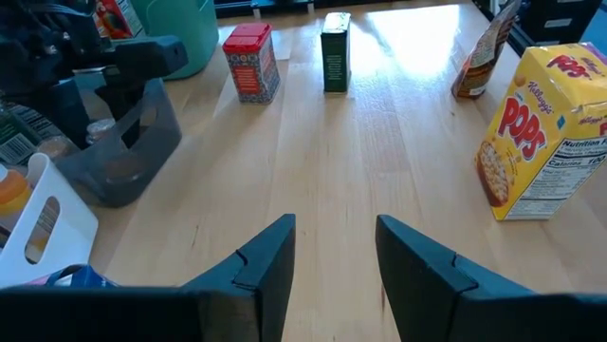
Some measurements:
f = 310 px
Taking its longest dimension, the red tin at 252,62 measures about 9.7 centimetres.
The red tin at 252,62 sits 36.3 centimetres from the camera.
The brown packet at 479,62 and the red tin at 252,62 sit about 25.7 centimetres from each other.
The Euclidean distance from the dark green tin at 334,49 to the yellow cereal box at 541,133 measures 23.4 centimetres.
Of the yellow cereal box and the brown packet, the camera is farther from the brown packet.
